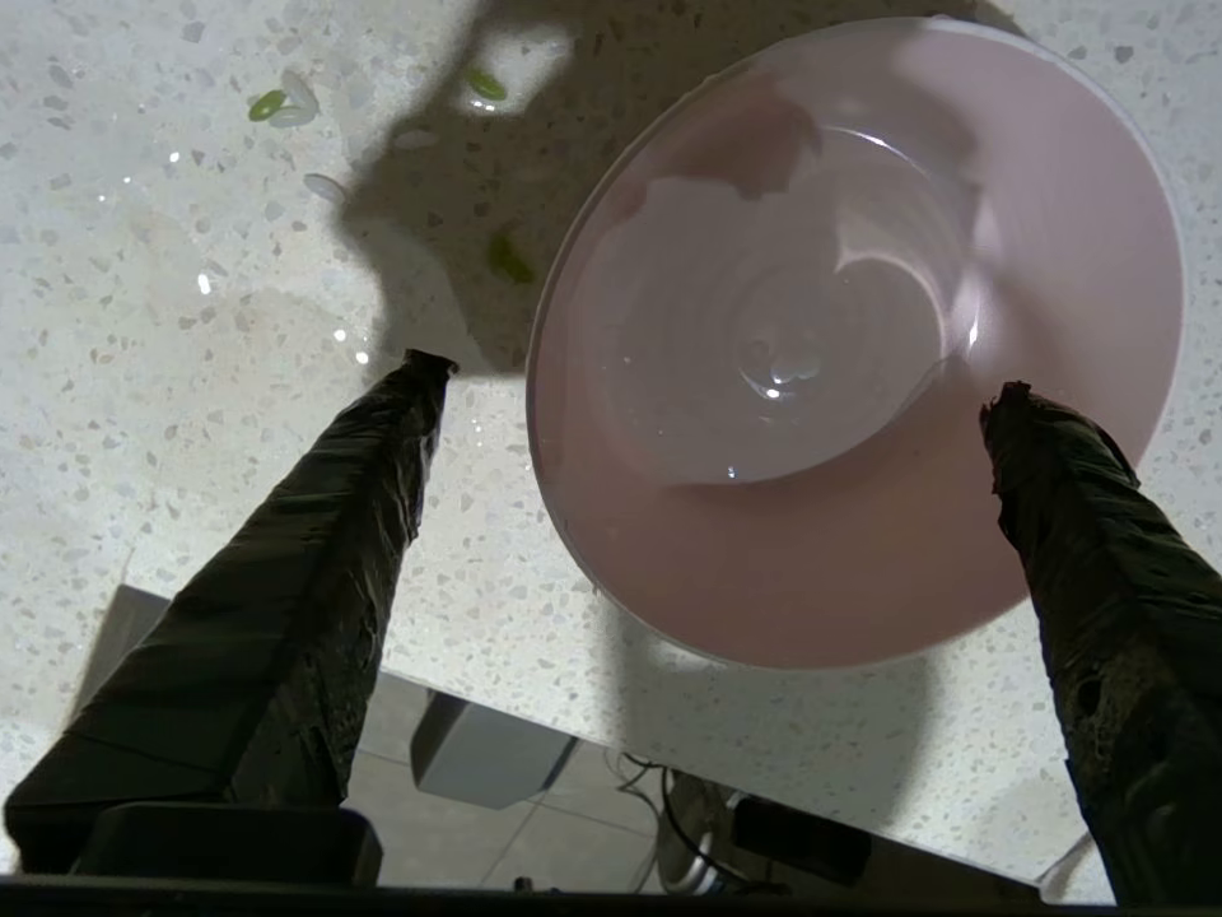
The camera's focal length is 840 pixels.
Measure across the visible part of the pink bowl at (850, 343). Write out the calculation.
Actual size ≈ 12.0 cm
Edges: (625, 609), (1079, 74)
Apparent size = sqrt((1079 - 625)^2 + (609 - 74)^2) = 702 px
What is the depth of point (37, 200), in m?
0.17
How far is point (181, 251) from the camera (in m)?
0.17
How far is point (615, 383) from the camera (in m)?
0.19
